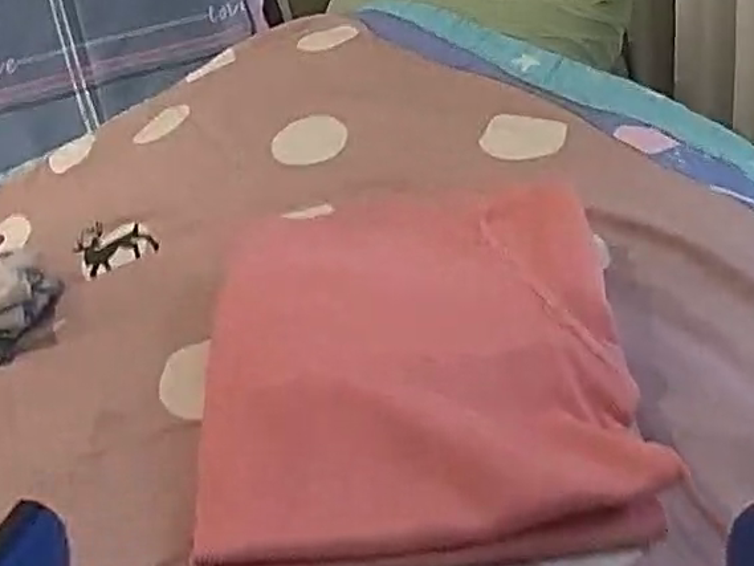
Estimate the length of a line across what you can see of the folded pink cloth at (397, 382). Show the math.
Real span ≈ 19.3 cm
Edges: (204, 399), (626, 363)
Apparent span = √((626 − 204)² + (399 − 363)²) = 424 px
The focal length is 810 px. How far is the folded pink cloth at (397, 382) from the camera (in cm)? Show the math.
Depth = focal length × real span ÷ apparent span = 810 × 19.3 ÷ 424 = 36.9 cm
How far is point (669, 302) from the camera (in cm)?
43.8
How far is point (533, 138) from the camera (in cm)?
62.5
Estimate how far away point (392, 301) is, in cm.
39.3
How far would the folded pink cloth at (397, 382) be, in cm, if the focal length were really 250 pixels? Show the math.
Depth = focal length × real span ÷ apparent span = 250 × 19.3 ÷ 424 = 11.4 cm
